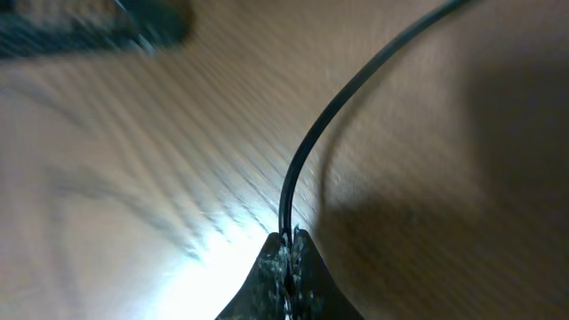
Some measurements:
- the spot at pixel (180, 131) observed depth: 13.8 centimeters.
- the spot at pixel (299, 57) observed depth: 12.9 centimeters.
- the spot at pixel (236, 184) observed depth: 12.9 centimeters.
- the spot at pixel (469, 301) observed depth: 10.3 centimeters.
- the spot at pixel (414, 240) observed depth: 11.0 centimeters.
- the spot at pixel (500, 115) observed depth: 10.8 centimeters.
